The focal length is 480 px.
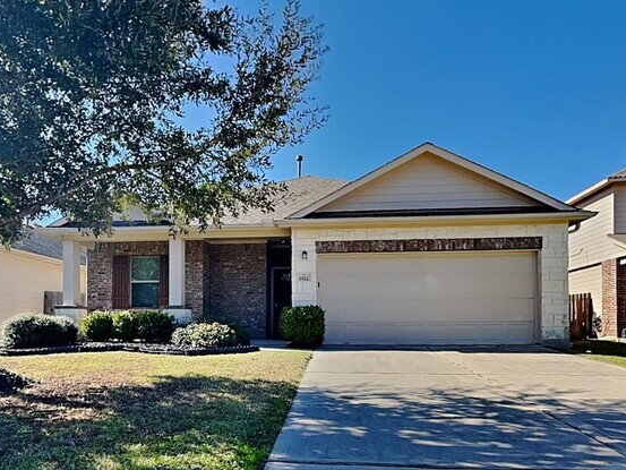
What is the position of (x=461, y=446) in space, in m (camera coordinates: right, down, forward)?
(1.32, 1.88, 4.29)

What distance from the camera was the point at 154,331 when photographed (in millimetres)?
12221

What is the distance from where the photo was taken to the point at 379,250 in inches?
496

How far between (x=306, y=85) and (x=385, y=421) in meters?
5.17

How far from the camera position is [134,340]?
39.9 feet

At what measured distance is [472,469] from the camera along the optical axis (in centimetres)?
376

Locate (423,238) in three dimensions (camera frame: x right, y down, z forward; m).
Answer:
(2.87, 0.09, 12.50)

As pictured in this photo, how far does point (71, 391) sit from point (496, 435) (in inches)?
204

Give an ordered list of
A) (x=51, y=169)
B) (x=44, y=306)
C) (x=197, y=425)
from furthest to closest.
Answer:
(x=44, y=306)
(x=51, y=169)
(x=197, y=425)

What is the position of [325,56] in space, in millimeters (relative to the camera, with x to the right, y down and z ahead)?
(198, -2847, 7721)

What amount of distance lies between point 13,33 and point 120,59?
100cm

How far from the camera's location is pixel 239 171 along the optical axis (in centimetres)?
778

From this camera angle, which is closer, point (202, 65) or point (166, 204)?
point (202, 65)

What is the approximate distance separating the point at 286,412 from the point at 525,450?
2.42 m

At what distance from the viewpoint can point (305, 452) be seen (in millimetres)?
4106

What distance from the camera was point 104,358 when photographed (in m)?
9.60

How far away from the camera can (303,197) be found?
15560 millimetres

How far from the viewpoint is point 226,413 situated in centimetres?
509

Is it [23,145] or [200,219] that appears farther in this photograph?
[200,219]

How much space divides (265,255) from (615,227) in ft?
40.3

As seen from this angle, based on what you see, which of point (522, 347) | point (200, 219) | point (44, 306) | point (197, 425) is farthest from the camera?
point (44, 306)

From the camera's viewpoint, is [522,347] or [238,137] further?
[522,347]

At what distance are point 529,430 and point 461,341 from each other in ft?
26.0
